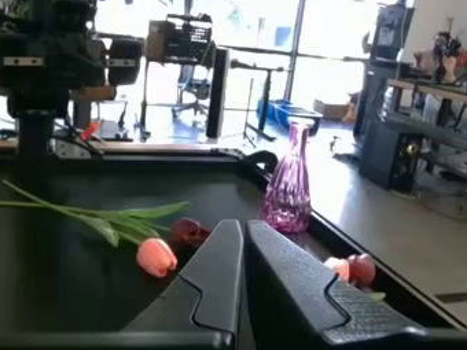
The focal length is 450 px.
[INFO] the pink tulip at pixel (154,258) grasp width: 4.1 centimeters
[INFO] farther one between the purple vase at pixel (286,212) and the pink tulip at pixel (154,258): the purple vase
